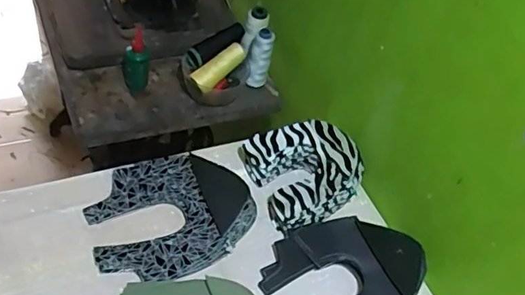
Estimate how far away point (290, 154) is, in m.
0.800
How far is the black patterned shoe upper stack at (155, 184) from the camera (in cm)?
77.1
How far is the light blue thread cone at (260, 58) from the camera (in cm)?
96.0
